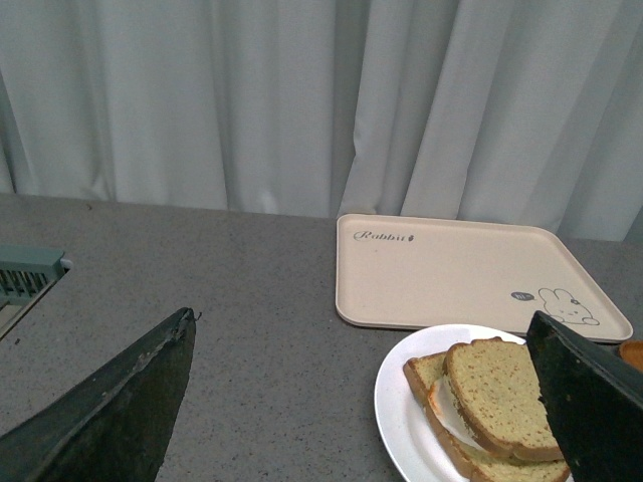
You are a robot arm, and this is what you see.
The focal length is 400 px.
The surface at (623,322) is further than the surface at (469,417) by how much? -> Roughly 20.4 cm.
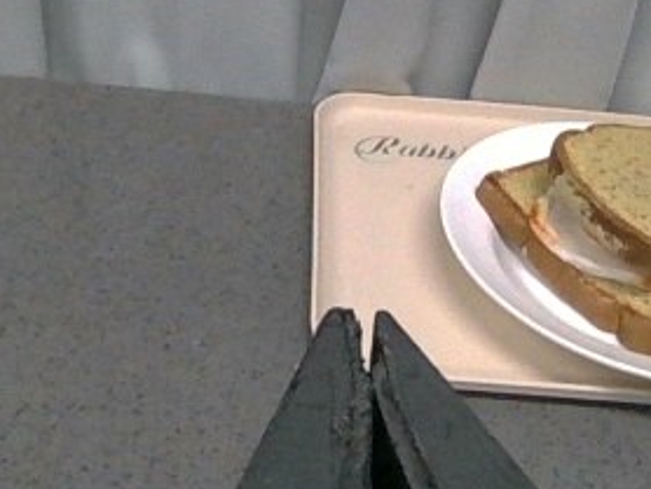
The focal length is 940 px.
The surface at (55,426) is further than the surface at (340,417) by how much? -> Roughly 34.1 cm.
